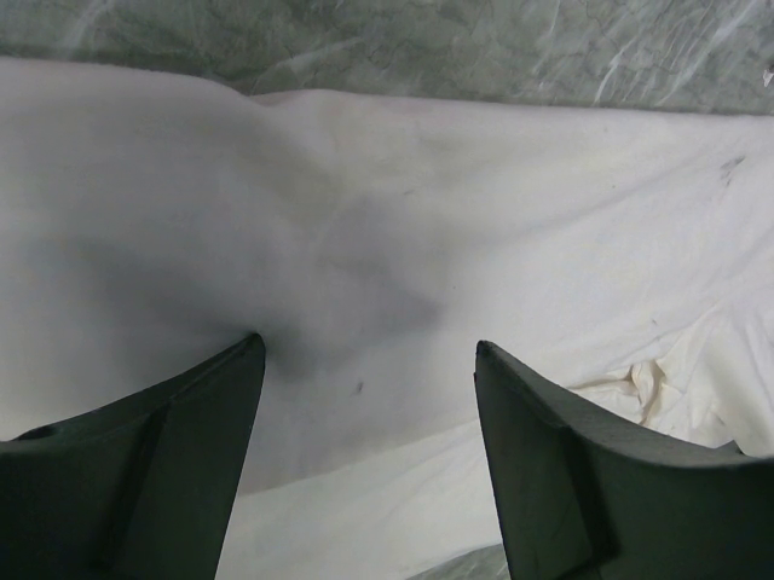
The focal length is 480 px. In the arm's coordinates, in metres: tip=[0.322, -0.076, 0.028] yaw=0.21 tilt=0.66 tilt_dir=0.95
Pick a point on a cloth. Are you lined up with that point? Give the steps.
Cloth: at (184, 214)
Going straight down, the gripper lands at: (340, 322)
Offset right in the image ≈ -0.045 m
Offset up in the image ≈ 0.045 m
Image right, in the arm's axes = (cos(yaw), sin(yaw)) = (cos(0.21), sin(0.21)) = (0.978, 0.208)
Image up, in the arm's axes = (-sin(yaw), cos(yaw)) = (-0.208, 0.978)
Move = offset right × image right + offset up × image up = -0.045 × (0.978, 0.208) + 0.045 × (-0.208, 0.978) = (-0.053, 0.035) m
Goal = tip + move = (0.322, -0.076) + (-0.053, 0.035) = (0.269, -0.041) m
Length of the move = √((-0.053)² + 0.035²) = 0.064 m
Lined up (within 0.02 m)? 0.064 ≥ 0.02, so no
